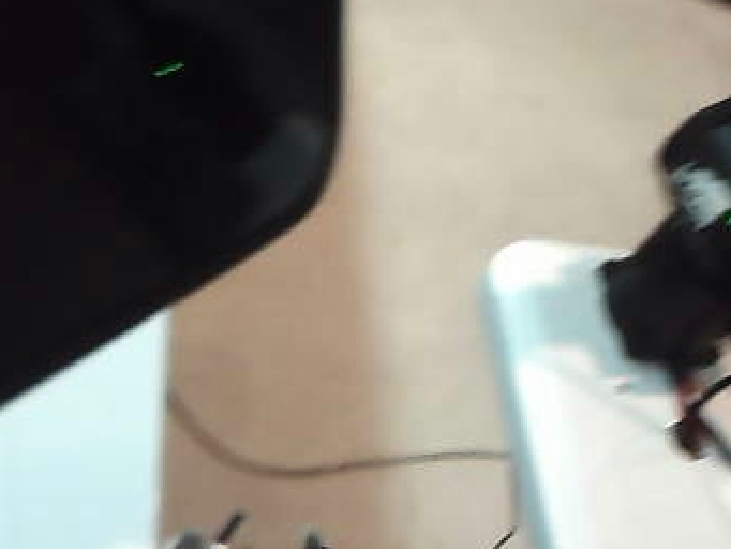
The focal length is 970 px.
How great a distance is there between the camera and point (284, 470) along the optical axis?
4.041 feet

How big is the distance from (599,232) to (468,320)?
0.36 metres

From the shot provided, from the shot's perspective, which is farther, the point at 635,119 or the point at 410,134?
the point at 635,119

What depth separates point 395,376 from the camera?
1369 millimetres

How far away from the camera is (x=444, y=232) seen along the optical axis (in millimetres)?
1548

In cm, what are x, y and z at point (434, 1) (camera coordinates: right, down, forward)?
(13.6, -53.9, 188.1)

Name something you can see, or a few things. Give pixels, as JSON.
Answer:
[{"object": "black glossy phone", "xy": [3, 31]}]

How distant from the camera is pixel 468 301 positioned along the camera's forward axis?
58.72 inches

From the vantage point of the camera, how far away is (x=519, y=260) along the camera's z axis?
51.2cm

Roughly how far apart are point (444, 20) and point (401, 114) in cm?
30.3

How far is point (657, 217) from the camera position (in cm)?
176.9

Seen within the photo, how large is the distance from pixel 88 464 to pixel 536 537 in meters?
0.19

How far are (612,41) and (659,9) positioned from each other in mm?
225

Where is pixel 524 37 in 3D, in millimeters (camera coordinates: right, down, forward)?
(319, -475, 1926)

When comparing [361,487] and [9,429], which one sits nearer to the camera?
[9,429]

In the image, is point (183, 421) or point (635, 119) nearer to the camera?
point (183, 421)

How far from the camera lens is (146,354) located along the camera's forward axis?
0.40 m

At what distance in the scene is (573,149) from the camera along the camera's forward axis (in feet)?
5.86
